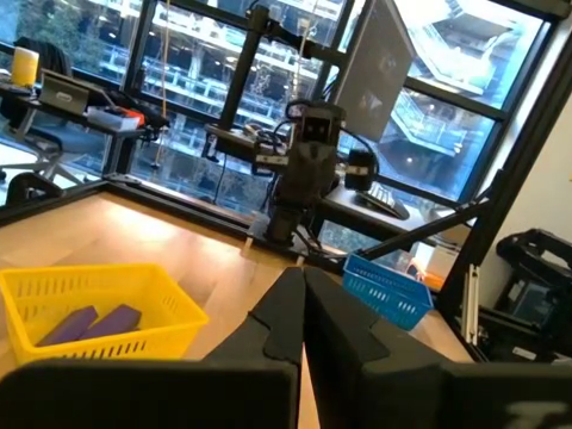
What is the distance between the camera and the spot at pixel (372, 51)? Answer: 110.3 centimeters
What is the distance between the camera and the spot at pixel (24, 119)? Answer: 254.8 centimeters
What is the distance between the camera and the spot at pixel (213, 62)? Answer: 343.7 centimeters
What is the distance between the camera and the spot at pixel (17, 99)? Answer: 185.4 centimeters
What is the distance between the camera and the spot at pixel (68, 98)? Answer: 184.2 centimeters
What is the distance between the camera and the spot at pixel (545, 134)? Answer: 69.7 centimeters
